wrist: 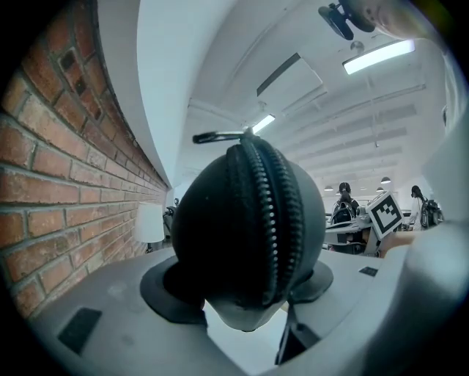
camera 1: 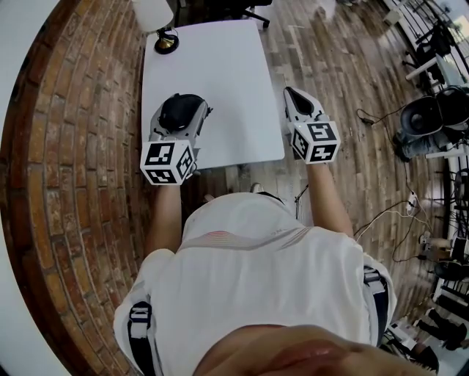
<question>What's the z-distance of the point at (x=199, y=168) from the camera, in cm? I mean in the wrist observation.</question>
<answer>317 centimetres.</answer>
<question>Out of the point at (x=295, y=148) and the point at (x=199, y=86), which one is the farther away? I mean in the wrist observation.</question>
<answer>The point at (x=295, y=148).</answer>
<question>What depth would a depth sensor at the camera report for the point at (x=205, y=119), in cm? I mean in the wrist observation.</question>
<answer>240 centimetres.</answer>
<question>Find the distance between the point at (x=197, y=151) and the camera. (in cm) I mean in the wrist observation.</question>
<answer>308 centimetres.</answer>
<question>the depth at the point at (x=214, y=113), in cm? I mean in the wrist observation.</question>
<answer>183 centimetres.</answer>
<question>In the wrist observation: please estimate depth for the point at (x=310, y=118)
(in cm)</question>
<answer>230 centimetres.</answer>
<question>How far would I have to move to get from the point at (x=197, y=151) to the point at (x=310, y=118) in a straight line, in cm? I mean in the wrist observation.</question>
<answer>325 centimetres.</answer>
